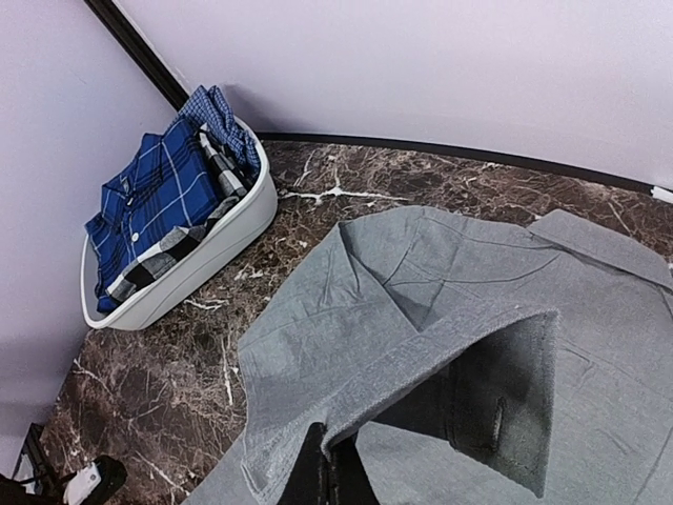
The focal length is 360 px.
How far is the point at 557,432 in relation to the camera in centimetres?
23.5

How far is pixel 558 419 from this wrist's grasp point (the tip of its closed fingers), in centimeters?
26.1

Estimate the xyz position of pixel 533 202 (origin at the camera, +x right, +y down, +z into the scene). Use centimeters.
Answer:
(22.9, -5.6, 35.2)

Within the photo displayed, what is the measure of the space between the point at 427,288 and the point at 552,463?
20.8 cm

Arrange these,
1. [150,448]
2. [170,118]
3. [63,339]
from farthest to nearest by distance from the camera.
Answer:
[170,118], [63,339], [150,448]

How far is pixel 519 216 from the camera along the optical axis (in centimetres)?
35.1

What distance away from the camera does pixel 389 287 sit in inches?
14.45

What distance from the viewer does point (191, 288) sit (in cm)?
46.6

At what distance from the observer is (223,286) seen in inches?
18.31

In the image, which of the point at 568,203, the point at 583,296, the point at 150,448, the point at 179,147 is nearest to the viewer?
the point at 583,296

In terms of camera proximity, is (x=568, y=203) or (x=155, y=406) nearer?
(x=568, y=203)

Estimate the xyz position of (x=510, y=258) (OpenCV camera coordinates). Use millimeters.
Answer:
(183, 5, 327)

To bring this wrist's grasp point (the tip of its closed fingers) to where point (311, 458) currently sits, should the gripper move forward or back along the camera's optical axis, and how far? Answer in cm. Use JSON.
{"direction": "back", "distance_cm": 2.1}

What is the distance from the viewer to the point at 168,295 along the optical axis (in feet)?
1.45

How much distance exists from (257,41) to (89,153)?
0.36m

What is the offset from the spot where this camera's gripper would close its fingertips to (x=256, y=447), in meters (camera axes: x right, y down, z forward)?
(-0.074, 0.149, 0.238)

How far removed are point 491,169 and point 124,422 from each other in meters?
0.59

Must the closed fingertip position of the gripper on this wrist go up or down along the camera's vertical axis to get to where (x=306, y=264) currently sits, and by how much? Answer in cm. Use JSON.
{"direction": "up", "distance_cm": 3.8}

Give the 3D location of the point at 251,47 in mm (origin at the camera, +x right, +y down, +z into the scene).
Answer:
(-109, -297, 456)

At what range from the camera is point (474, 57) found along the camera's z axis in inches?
12.66

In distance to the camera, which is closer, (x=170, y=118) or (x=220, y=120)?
(x=220, y=120)

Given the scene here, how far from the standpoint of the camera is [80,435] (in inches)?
17.04

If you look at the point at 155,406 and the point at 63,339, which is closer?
the point at 155,406

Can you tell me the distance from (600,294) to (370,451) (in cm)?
26.3

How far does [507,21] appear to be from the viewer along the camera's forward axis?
0.27m

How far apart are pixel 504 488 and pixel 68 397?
0.66m

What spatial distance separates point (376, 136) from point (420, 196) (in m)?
0.15
